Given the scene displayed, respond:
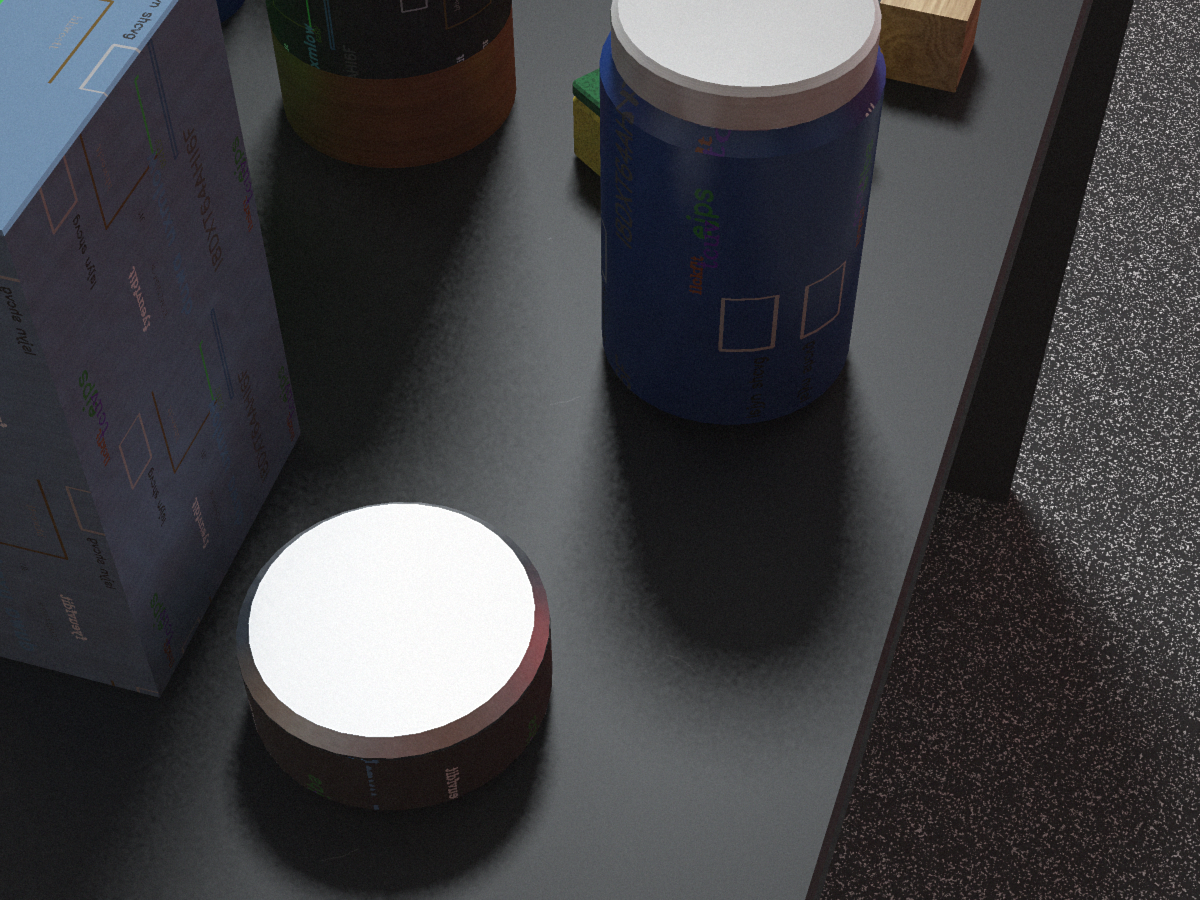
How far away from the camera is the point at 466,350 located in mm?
614

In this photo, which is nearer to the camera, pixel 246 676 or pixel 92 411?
pixel 92 411

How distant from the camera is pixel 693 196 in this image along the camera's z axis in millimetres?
515

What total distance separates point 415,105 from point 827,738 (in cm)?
27.6

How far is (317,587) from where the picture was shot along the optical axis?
1.664 ft

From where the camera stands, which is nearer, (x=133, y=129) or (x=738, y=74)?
(x=133, y=129)

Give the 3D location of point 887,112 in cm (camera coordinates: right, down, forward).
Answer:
(10.7, -12.6, 69.3)

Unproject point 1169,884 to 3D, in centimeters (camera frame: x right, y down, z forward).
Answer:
(43.0, 32.8, 140.2)

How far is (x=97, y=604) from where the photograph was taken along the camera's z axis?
496 mm

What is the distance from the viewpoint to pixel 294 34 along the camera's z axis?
0.64 metres

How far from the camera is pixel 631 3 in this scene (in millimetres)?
514

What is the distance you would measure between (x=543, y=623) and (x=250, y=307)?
124 millimetres

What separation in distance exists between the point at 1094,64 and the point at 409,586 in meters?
0.93

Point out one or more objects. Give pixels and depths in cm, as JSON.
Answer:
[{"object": "can", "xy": [396, 655], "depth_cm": 49.2}, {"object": "block", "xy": [928, 40], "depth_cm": 68.7}]

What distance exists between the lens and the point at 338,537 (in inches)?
20.41

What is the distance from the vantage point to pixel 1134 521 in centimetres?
163.0

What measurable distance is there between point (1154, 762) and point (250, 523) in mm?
1082

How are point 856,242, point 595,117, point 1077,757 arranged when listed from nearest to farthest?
1. point 856,242
2. point 595,117
3. point 1077,757
